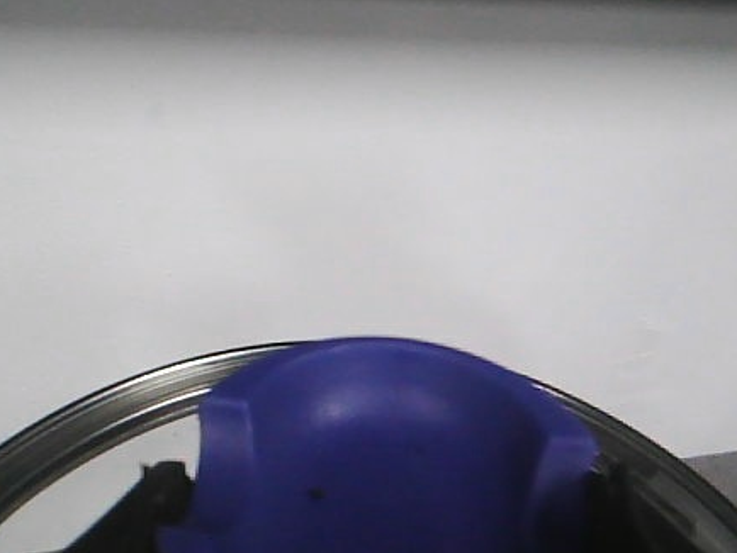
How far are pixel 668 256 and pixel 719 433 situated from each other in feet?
0.494

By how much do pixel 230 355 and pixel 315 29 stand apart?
183mm

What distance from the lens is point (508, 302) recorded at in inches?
16.73

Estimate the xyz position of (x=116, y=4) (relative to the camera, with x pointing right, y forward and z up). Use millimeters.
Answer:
(-91, 307, 98)

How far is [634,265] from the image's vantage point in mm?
436

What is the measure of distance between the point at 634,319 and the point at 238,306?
217 millimetres

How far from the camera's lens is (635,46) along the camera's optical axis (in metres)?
0.376

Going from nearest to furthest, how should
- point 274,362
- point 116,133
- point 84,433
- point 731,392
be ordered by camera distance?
point 274,362 < point 84,433 < point 116,133 < point 731,392

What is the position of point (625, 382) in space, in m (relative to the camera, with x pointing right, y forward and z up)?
(0.148, 0.477, -0.061)

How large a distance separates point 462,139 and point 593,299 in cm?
12.5

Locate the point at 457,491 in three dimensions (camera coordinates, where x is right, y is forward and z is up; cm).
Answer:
(1.2, 11.5, -3.0)

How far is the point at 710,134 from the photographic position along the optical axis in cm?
41.1

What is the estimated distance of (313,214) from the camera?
370 millimetres

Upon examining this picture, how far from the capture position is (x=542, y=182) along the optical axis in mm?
396

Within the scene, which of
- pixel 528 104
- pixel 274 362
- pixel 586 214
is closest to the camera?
pixel 274 362

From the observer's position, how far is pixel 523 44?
1.182 ft

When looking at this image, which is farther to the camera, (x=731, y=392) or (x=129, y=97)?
(x=731, y=392)

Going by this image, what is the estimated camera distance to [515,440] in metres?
0.115

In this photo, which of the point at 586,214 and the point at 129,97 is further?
the point at 586,214

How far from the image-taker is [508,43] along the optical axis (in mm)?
358

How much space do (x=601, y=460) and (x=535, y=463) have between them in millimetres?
73

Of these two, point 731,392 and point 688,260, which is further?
point 731,392

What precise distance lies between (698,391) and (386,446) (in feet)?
1.407
